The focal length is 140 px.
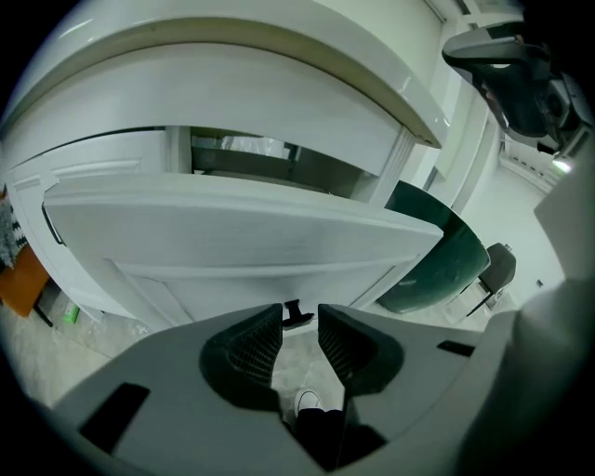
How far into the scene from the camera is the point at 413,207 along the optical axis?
42.8 cm

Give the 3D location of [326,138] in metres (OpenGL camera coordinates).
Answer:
(0.032, 0.114, -0.143)

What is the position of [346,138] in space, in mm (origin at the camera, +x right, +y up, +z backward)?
(58, 120, -147)

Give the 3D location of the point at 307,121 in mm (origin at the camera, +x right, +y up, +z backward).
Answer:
(8, 123, -124)

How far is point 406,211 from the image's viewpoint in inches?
17.77

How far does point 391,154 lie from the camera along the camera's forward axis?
0.173 m

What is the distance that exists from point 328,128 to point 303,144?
0.116 ft

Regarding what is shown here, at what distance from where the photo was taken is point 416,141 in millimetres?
165

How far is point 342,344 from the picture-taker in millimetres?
71

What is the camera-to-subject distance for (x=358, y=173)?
22.1 centimetres

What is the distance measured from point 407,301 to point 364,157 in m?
0.841

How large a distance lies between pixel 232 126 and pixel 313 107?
8.4cm

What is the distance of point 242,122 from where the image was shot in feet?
0.355

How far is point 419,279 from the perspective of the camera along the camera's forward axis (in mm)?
550

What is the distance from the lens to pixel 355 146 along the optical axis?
0.513 feet

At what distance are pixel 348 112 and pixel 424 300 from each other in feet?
3.151

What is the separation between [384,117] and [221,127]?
19.6 centimetres
